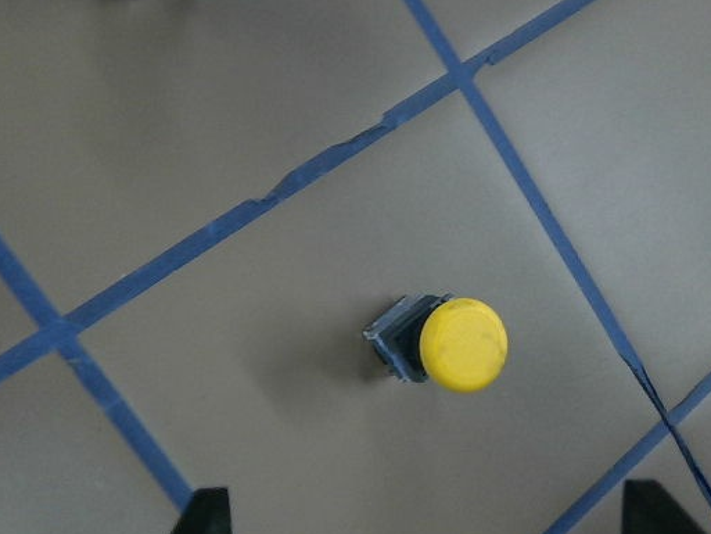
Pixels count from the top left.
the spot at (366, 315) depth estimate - 32.7 cm
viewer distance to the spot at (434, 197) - 34.0 cm
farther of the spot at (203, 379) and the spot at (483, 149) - The spot at (483, 149)
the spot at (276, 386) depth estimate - 31.3 cm
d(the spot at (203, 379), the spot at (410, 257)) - 11.9 cm
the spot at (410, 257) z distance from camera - 33.5 cm
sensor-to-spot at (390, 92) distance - 33.4 cm
